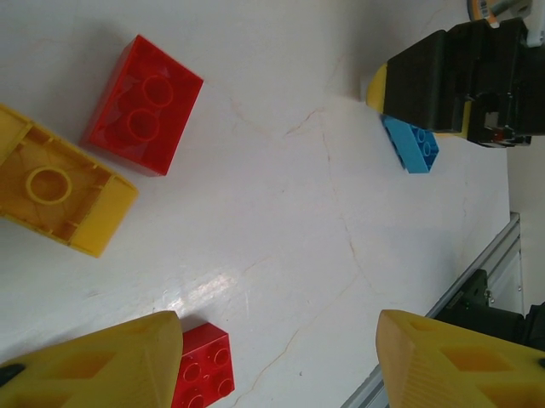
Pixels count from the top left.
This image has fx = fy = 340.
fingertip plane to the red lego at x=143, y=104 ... 3 inches
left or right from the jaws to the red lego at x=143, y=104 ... Left
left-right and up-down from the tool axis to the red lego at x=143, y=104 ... Left: 2 inches, up: 2 inches
